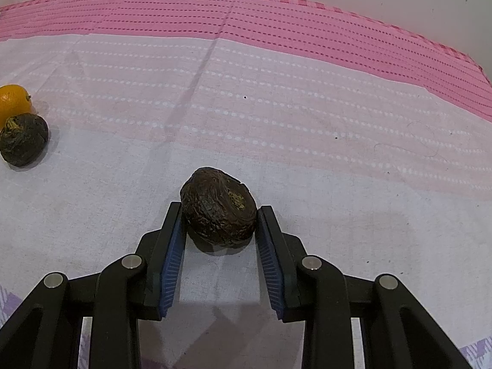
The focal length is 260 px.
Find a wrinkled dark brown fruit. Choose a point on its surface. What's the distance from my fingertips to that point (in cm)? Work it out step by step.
Where the fingertips would meet: at (222, 218), depth: about 12.9 cm
Wrinkled dark brown fruit: at (218, 206), depth: about 10.6 cm
Ahead = object depth - fingertip depth = 10.6 - 12.9 = -2.3 cm
Right of the fingertips: about -0.2 cm
Down from the fingertips: about -1.2 cm
Distance = sqrt(ahead^2 + right^2 + down^2) = sqrt((-2.3)^2 + (-0.2)^2 + (-1.2)^2) = 2.6 cm
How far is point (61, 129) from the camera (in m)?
0.162
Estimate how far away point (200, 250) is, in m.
0.118
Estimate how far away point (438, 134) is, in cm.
17.9
